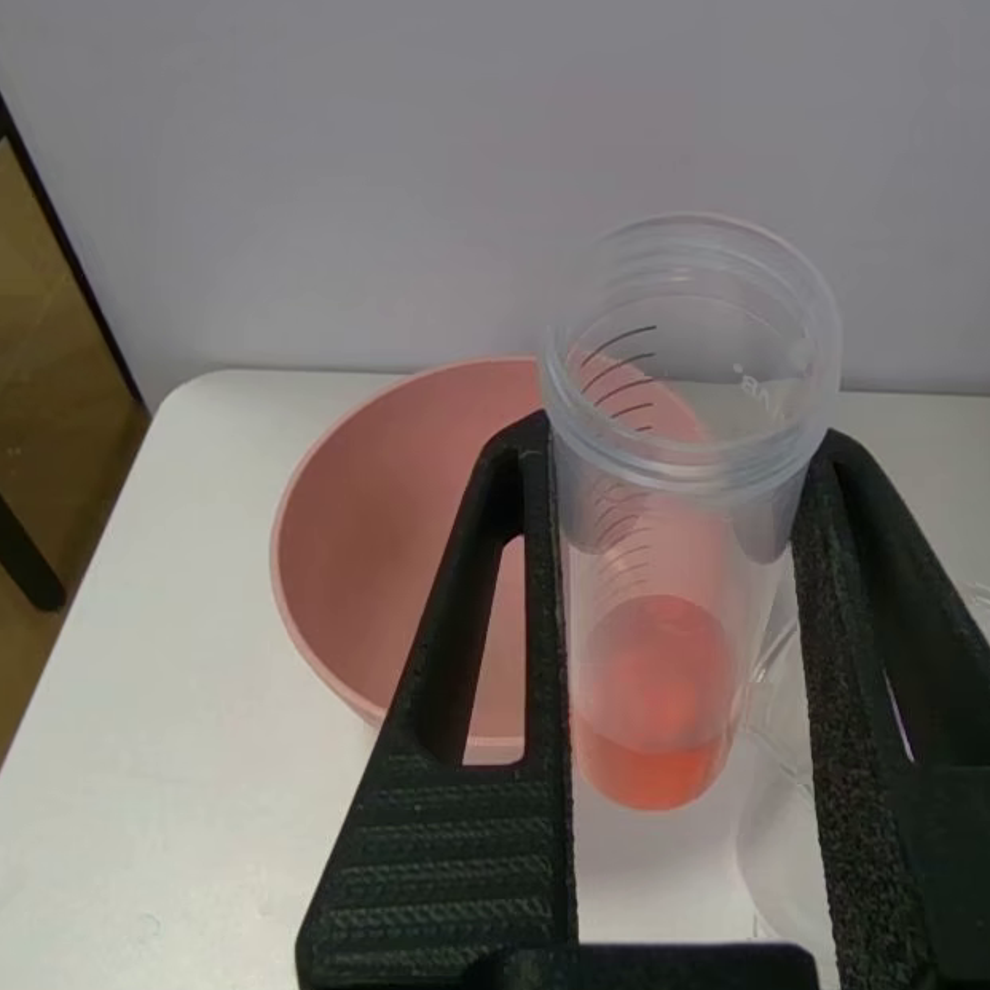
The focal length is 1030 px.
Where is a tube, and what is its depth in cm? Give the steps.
Position in the image: (673, 553)
Opposite edges: (556, 480), (788, 543)
Apparent size = sqrt((788 - 556)**2 + (543 - 480)**2) = 240 px
Actual size ~ 2.8 cm
Depth = focal length * actual size / apparent size = 1030 * 2.8 / 240 = 12.0 cm
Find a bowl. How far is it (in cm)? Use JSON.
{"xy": [369, 553], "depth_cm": 36.4}
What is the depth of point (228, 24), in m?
0.347
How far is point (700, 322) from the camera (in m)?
0.124
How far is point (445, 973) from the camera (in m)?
0.066
